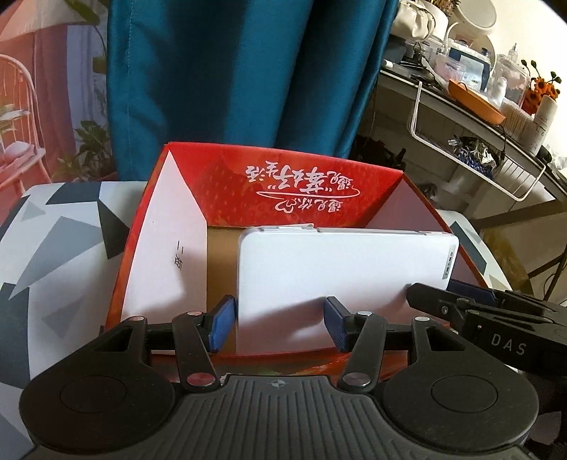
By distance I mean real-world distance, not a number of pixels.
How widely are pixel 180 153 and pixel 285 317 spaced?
8.23 inches

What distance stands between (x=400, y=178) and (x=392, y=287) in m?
0.22

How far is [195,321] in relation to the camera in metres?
0.10

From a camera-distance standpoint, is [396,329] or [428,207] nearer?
[396,329]

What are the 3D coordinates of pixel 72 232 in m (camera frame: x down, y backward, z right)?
(-0.009, -0.295, -0.294)

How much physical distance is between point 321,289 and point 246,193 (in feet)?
0.63

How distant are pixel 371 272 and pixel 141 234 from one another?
0.513 feet

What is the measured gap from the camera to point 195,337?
0.266 ft

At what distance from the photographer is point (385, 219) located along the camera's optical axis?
34.9 cm

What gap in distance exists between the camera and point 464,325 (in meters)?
0.11

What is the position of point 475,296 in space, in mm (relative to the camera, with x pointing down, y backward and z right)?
(48, -172, 164)

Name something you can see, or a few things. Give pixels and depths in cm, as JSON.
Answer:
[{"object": "open red strawberry box", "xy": [301, 184], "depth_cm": 31.6}, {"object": "teal curtain", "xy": [230, 71], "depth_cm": 27.1}, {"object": "flat white case", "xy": [340, 272], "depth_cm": 15.4}]

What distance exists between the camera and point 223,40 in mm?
237

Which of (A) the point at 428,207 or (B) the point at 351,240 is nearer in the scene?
(B) the point at 351,240

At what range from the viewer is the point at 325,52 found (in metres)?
0.30

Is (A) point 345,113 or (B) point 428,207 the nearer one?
(B) point 428,207

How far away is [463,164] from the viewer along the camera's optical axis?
0.43 metres

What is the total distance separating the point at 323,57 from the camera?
304 millimetres
